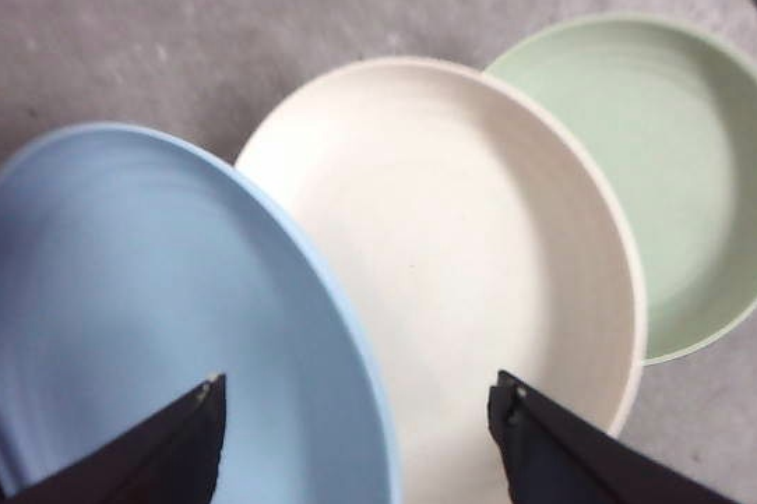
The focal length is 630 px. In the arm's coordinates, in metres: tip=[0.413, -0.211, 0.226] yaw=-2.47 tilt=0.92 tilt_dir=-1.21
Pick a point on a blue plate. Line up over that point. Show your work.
Blue plate: pixel (129, 271)
Spot straight below the gripper: (246, 480)
Error right in the picture ≈ -0.051 m
Error up in the picture ≈ 0.070 m
Picture right, in the arm's axes = (cos(yaw), sin(yaw)) = (cos(-2.47), sin(-2.47)) = (-0.783, -0.622)
Picture up, in the arm's axes = (-sin(yaw), cos(yaw)) = (0.622, -0.783)
Move = error right × picture right + error up × picture up = -0.051 × (-0.783, -0.622) + 0.070 × (0.622, -0.783) = (0.083, -0.023) m
Goal = tip + move = (0.413, -0.211) + (0.083, -0.023) = (0.496, -0.234) m
Length of the move = √(0.083² + (-0.023)²) = 0.086 m
Already lined up (within 0.02 m)? 0.086 ≥ 0.02, so no
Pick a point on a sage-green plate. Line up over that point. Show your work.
Sage-green plate: pixel (680, 122)
Spot straight below the gripper: (246, 480)
Error right in the picture ≈ 0.224 m
Error up in the picture ≈ 0.204 m
Picture right, in the arm's axes = (cos(yaw), sin(yaw)) = (cos(-2.47), sin(-2.47)) = (-0.783, -0.622)
Picture up, in the arm's axes = (-sin(yaw), cos(yaw)) = (0.622, -0.783)
Move = error right × picture right + error up × picture up = 0.224 × (-0.783, -0.622) + 0.204 × (0.622, -0.783) = (-0.049, -0.299) m
Goal = tip + move = (0.413, -0.211) + (-0.049, -0.299) = (0.364, -0.510) m
Length of the move = √((-0.049)² + (-0.299)²) = 0.303 m
Already lined up (within 0.02 m)? 0.303 ≥ 0.02, so no
